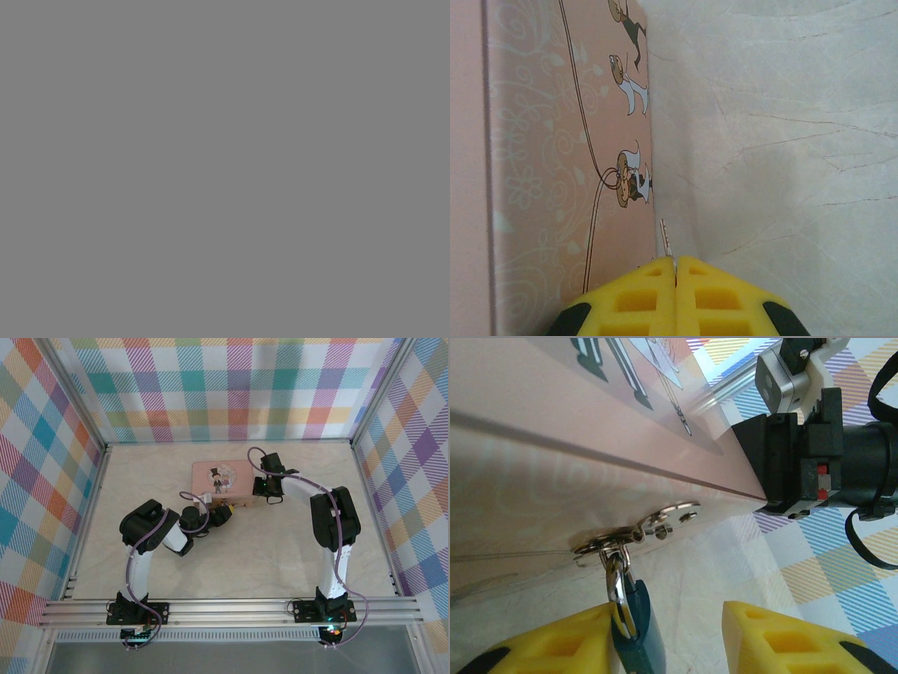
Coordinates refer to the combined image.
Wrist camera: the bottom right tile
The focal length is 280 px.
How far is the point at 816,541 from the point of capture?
2.025 feet

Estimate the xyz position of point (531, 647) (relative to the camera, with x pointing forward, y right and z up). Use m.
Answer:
(0.060, -0.031, -0.031)

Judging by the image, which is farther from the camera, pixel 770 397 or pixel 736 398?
pixel 736 398

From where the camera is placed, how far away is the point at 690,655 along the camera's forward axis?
163 millimetres

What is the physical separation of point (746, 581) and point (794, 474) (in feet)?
0.589

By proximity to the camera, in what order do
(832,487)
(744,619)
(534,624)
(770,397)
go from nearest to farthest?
(744,619) → (534,624) → (832,487) → (770,397)

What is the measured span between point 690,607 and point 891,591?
0.578 meters

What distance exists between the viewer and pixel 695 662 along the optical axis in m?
0.164

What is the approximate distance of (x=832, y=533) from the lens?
23.80 inches

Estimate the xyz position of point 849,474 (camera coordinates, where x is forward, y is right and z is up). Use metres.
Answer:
(0.162, 0.107, 0.019)

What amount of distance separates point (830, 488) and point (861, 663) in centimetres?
11.6

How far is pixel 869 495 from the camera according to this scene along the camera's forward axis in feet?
0.560

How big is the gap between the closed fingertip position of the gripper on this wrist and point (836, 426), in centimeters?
13.3

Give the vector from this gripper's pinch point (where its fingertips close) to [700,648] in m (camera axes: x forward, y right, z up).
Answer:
(0.082, 0.019, -0.056)

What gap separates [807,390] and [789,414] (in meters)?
0.048

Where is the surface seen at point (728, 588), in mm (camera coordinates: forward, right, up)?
(259, 56, -77)

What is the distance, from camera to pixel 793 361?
0.201 m

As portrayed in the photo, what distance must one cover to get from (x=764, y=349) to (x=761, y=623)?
0.734 metres

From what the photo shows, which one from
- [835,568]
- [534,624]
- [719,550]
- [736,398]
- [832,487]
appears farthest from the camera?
[736,398]

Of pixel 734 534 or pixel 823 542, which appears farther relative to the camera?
pixel 823 542

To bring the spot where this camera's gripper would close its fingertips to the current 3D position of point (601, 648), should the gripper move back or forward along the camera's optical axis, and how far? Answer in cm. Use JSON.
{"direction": "back", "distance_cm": 3.0}

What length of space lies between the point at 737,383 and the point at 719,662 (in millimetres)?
674

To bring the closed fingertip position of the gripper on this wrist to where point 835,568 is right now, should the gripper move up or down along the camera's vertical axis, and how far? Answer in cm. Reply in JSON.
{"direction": "down", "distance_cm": 9.9}

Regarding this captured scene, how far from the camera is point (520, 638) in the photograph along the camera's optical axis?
64mm

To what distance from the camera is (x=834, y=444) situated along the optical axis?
0.487ft

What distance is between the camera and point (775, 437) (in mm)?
178

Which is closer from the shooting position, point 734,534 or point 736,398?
point 734,534
